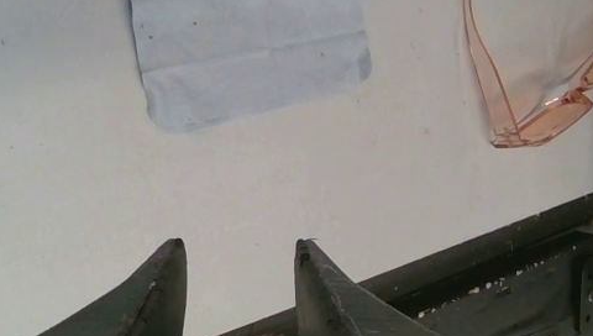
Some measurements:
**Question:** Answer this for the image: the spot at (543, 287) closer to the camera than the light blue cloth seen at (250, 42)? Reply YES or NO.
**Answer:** NO

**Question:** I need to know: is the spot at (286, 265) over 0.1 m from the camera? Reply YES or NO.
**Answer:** YES

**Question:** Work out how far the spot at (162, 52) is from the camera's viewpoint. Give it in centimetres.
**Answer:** 25.9

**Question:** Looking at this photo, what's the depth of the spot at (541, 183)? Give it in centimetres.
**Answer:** 43.0

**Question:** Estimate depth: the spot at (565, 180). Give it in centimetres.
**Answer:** 44.4

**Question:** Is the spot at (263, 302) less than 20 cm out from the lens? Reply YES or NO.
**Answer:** NO

